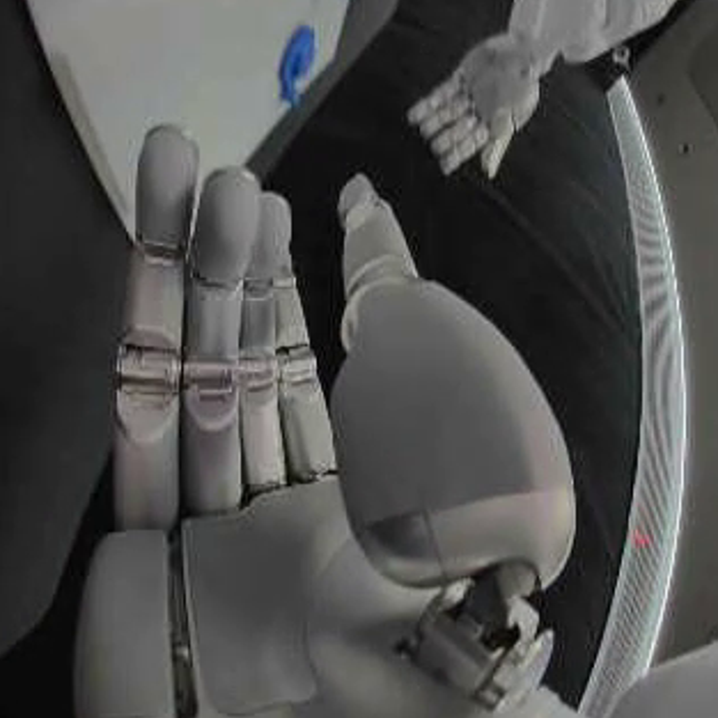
From the viewpoint of this photo, point (322, 33) is 33.0 centimetres away.
A string stretched from point (283, 40) to point (583, 251) would measure 146.9 centimetres.
The z-distance from the camera to point (129, 200) is 17.6 centimetres.
The straight-line distance between point (322, 33) and point (129, 200) is 33.5 centimetres.
